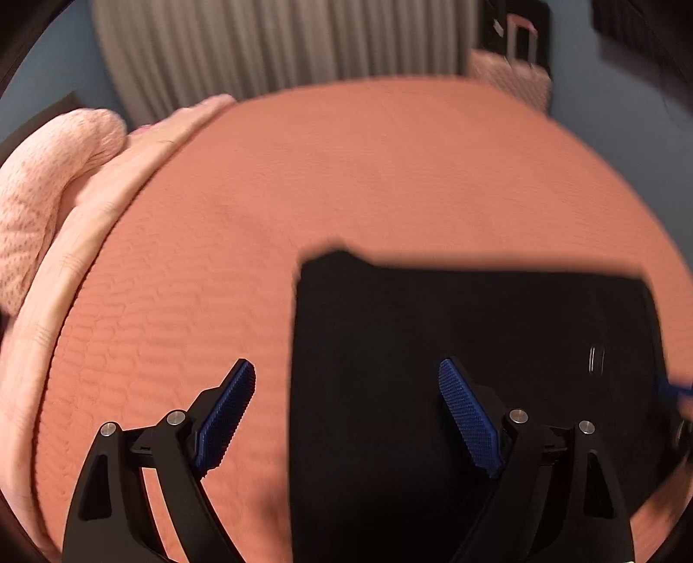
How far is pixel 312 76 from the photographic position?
1105 millimetres

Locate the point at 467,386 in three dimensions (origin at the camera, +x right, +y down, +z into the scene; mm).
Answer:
(45, 34, 94)

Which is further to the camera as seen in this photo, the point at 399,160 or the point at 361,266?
the point at 399,160

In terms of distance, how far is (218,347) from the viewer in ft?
0.622

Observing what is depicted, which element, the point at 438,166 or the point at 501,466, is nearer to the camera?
the point at 501,466

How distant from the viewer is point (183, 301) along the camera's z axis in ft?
0.726

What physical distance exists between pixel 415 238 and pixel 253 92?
1.593 m

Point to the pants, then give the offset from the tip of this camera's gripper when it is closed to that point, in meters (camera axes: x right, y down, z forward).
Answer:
(454, 347), offset (0.068, -0.003, 0.033)

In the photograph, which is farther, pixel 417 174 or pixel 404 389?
pixel 417 174

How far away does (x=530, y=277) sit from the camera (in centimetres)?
19.7

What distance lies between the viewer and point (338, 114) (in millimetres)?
510

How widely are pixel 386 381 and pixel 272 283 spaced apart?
0.130 metres

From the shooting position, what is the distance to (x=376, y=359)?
159 millimetres

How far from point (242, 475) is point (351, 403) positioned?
8.8 cm

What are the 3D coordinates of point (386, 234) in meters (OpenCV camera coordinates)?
(0.034, -0.062, 0.248)

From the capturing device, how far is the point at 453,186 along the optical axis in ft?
0.965

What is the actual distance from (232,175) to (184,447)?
0.414 m

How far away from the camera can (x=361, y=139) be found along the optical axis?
400 millimetres
